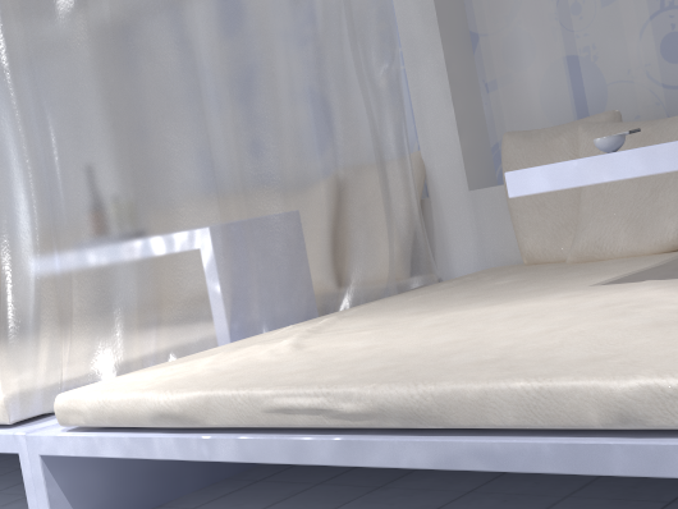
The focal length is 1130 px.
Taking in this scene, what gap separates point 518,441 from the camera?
6.37 feet

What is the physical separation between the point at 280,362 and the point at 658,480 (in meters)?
0.90

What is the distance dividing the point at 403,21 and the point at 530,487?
91.4 inches

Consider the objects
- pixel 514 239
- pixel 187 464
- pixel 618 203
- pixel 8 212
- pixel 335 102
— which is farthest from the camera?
pixel 514 239

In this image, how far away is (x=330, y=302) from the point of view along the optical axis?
13.0 feet

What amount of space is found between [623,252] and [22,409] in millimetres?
1927

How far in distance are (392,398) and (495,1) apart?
268 cm

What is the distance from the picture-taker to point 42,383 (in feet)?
10.1

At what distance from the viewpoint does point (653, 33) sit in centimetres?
401

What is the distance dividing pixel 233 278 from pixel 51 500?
900 mm

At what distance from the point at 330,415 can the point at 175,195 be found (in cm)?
142

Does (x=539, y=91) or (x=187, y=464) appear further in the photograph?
(x=539, y=91)

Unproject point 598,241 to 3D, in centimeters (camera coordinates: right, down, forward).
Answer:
(86, -5, 376)

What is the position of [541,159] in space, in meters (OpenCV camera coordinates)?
(0.73, -0.35, 4.09)

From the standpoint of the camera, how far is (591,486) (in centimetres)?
265

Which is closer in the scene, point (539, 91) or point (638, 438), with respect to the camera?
point (638, 438)

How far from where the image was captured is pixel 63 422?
2.91 m

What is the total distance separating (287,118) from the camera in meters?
3.82

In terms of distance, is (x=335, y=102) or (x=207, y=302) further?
(x=335, y=102)

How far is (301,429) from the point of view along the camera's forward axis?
240cm

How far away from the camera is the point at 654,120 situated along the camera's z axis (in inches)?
149

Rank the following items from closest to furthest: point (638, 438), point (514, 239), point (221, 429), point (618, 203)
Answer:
point (638, 438), point (221, 429), point (618, 203), point (514, 239)

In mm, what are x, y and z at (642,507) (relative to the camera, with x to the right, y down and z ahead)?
(644, 535, 2432)
